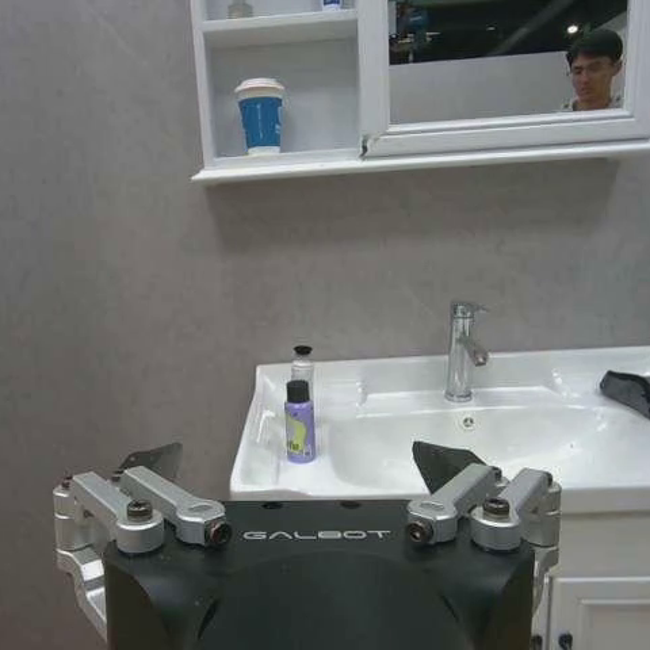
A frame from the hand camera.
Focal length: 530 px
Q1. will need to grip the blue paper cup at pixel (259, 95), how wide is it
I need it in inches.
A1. ~2.7 inches

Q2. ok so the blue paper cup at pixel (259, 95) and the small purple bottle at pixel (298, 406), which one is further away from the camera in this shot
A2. the blue paper cup

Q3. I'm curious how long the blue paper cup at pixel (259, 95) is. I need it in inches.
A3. ~4.8 inches

